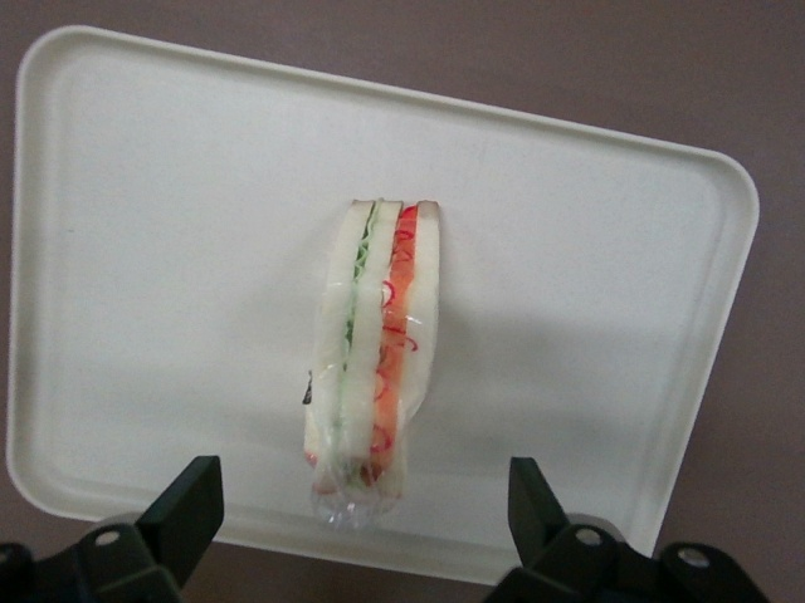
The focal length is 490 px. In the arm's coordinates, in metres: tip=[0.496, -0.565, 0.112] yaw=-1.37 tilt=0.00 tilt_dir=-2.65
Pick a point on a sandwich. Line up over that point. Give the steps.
Sandwich: pixel (371, 363)
Going straight down, the gripper lands at: (375, 424)
Offset right in the picture ≈ -0.001 m
Offset up in the picture ≈ 0.024 m
Picture right, in the arm's axes = (cos(yaw), sin(yaw)) = (cos(-1.37), sin(-1.37)) = (0.199, -0.980)
Picture up, in the arm's axes = (-sin(yaw), cos(yaw)) = (0.980, 0.199)
Move = offset right · picture right + offset up · picture up = -0.001 · (0.199, -0.980) + 0.024 · (0.980, 0.199) = (0.023, 0.006) m
Target = tip + move = (0.496, -0.565) + (0.023, 0.006) = (0.519, -0.559) m
Distance to move = √(0.023² + 0.006²) = 0.024 m
Lined up already (within 0.02 m)? 0.024 ≥ 0.02, so no
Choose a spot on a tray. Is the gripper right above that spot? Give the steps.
Tray: pixel (152, 253)
Going straight down, the gripper lands at: (375, 424)
Offset right in the picture ≈ -0.125 m
Offset up in the picture ≈ 0.065 m
Picture right, in the arm's axes = (cos(yaw), sin(yaw)) = (cos(-1.37), sin(-1.37)) = (0.199, -0.980)
Picture up, in the arm's axes = (-sin(yaw), cos(yaw)) = (0.980, 0.199)
Move = offset right · picture right + offset up · picture up = -0.125 · (0.199, -0.980) + 0.065 · (0.980, 0.199) = (0.039, 0.135) m
Target = tip + move = (0.496, -0.565) + (0.039, 0.135) = (0.535, -0.430) m
Distance to move = √(0.039² + 0.135²) = 0.141 m
Lined up (within 0.02 m)? 0.141 ≥ 0.02, so no
